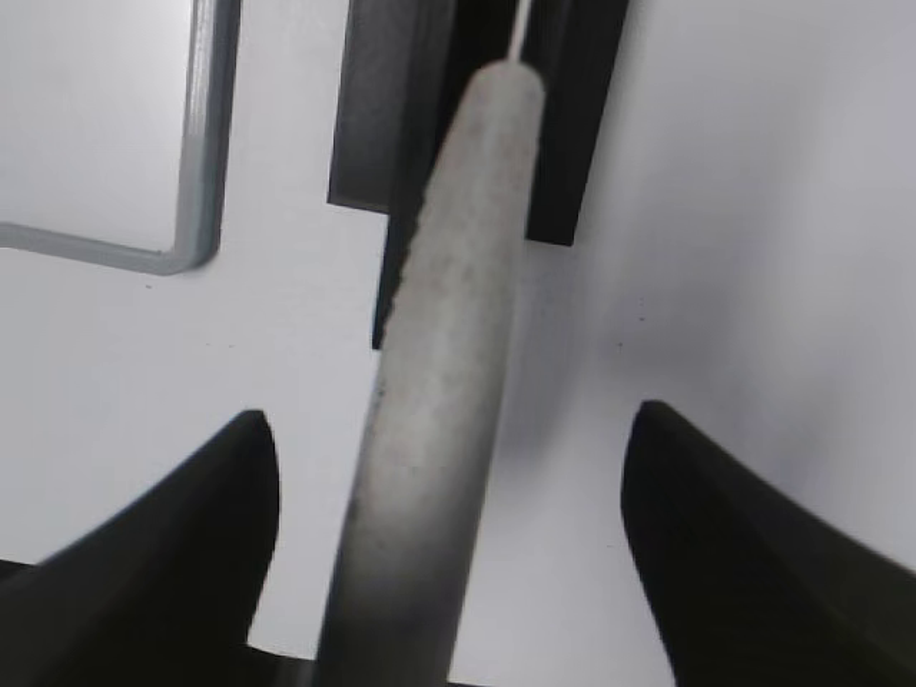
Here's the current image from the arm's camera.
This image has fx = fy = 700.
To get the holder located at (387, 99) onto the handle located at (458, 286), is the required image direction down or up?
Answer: down
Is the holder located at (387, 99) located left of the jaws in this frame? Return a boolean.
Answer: True
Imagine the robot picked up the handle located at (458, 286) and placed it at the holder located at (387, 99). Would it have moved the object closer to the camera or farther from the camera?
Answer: farther
